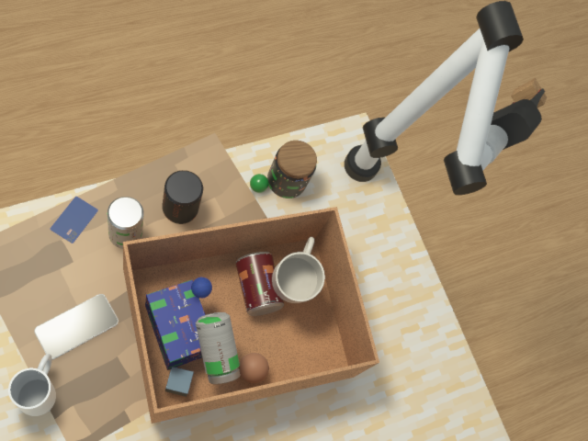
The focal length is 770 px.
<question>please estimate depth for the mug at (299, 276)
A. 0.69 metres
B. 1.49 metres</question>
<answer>B. 1.49 metres</answer>
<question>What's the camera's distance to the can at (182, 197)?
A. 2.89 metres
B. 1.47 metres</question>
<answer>B. 1.47 metres</answer>
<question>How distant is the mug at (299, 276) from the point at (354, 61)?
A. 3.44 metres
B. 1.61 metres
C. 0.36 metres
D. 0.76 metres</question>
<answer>B. 1.61 metres</answer>
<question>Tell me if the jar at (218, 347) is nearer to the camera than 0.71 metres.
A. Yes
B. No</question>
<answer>B. No</answer>
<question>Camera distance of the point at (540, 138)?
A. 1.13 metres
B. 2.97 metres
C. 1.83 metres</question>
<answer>B. 2.97 metres</answer>
